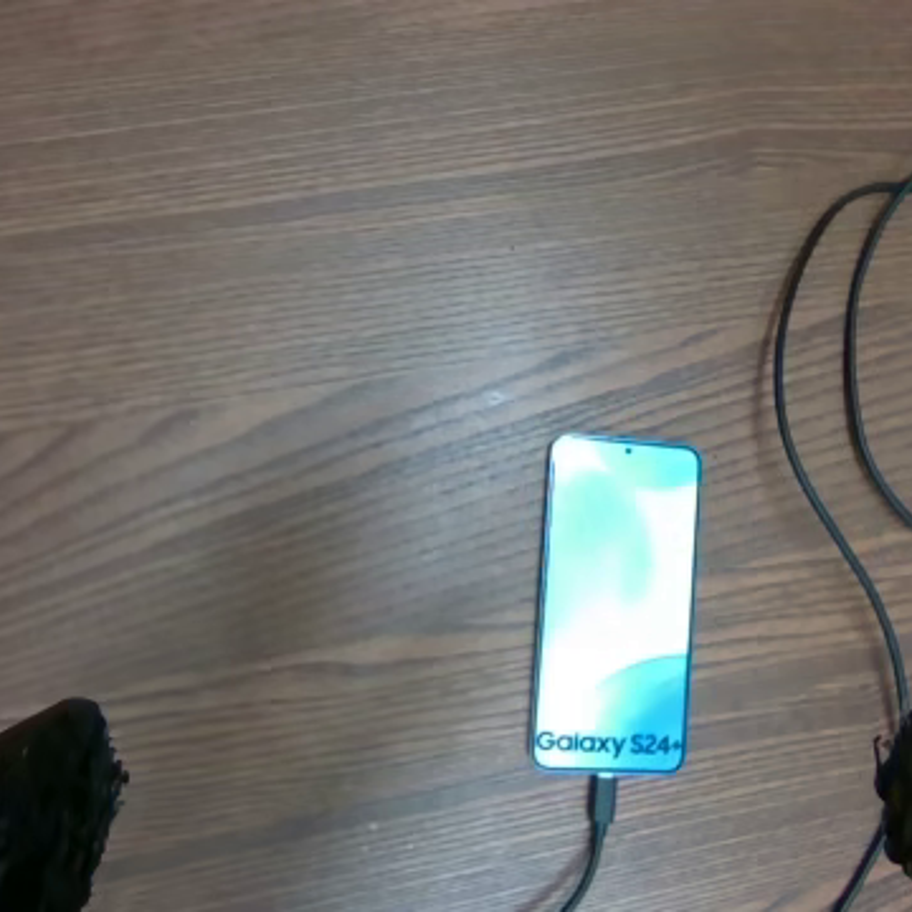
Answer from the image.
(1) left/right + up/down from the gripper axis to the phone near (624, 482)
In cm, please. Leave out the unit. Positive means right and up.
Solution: (+5.2, -11.4)
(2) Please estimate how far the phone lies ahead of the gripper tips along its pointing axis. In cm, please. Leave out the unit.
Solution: 28.2
